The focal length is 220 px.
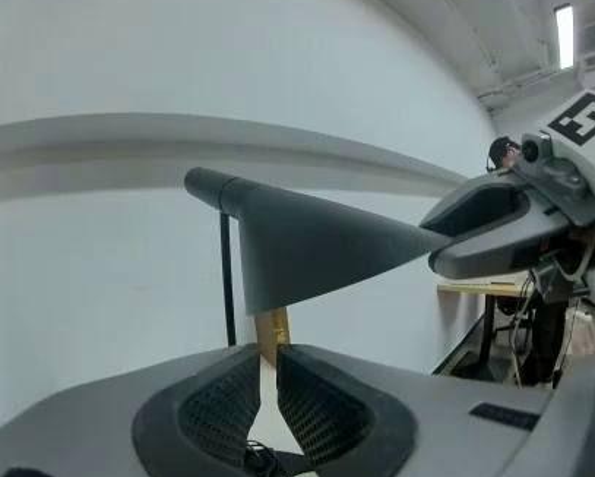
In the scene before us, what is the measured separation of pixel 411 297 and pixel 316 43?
1390mm

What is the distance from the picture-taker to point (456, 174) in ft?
4.749

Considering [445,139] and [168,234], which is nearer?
[168,234]

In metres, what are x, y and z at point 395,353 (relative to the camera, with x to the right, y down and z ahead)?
(0.564, 0.644, 1.135)

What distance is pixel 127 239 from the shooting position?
20.00 inches

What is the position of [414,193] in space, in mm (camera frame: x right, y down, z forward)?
(740, -277, 1316)

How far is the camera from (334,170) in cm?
94.8

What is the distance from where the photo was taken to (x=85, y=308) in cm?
42.5

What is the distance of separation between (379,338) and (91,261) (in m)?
1.230

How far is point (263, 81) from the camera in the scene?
603mm

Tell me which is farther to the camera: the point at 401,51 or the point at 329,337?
the point at 401,51

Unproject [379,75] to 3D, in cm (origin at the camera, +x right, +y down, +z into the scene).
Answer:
(45.0, -84.8, 98.3)

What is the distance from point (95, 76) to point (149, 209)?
1.299 feet

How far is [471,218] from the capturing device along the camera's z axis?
176 mm

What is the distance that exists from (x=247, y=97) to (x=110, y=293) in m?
0.686

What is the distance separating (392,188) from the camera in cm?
118.4

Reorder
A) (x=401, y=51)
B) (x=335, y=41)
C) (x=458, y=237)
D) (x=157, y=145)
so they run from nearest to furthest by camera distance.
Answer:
(x=458, y=237) → (x=157, y=145) → (x=335, y=41) → (x=401, y=51)

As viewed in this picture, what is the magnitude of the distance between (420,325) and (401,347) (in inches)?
9.16

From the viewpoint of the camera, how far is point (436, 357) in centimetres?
145.6

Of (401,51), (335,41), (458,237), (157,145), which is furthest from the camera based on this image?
(401,51)

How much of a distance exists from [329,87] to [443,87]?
167.3 centimetres

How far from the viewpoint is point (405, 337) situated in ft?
3.915

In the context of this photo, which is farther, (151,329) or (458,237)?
(151,329)
